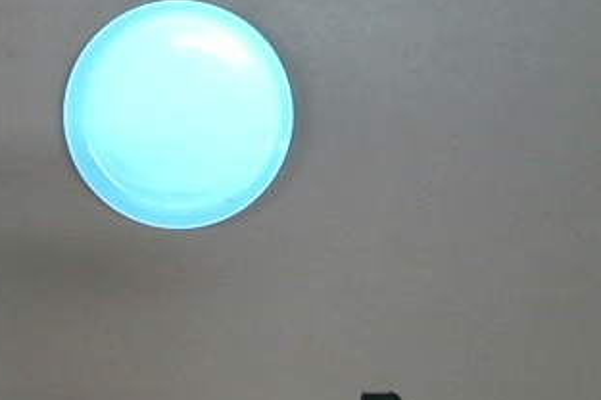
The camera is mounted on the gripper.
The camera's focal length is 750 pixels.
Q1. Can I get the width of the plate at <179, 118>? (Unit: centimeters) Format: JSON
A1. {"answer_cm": 18.7}

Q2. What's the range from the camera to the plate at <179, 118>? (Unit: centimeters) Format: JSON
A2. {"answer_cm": 61.2}

